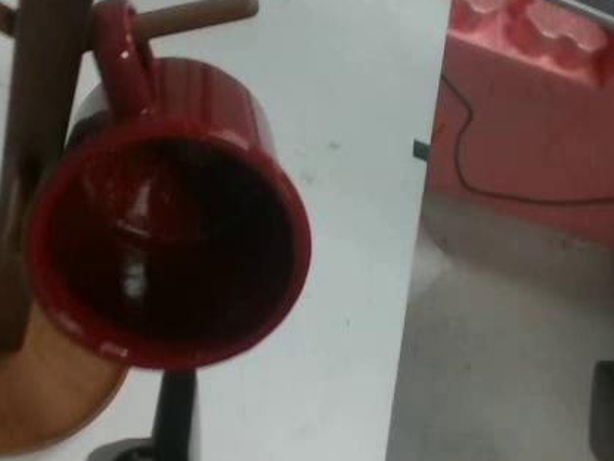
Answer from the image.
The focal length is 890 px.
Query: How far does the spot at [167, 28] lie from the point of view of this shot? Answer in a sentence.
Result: The spot at [167, 28] sits 11.8 in from the camera.
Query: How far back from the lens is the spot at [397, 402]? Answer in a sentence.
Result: The spot at [397, 402] lies at roughly 48.2 in from the camera.
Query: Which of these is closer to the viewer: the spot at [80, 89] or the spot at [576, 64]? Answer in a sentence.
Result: In the comparison between the spot at [80, 89] and the spot at [576, 64], the closer to the camera is the spot at [80, 89].
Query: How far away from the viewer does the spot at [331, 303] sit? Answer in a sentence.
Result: From where the picture was taken, the spot at [331, 303] is about 23.9 in away.
